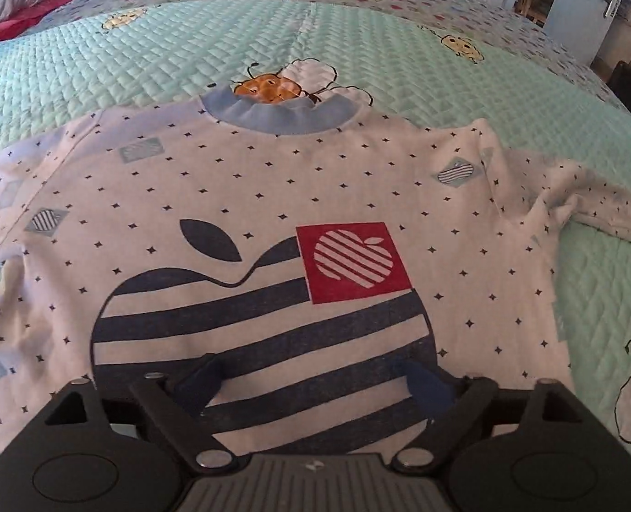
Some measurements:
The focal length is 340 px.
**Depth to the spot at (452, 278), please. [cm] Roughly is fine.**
18 centimetres.

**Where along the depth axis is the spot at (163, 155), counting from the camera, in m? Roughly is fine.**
Approximately 0.22 metres.

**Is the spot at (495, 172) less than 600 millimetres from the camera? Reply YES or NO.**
YES

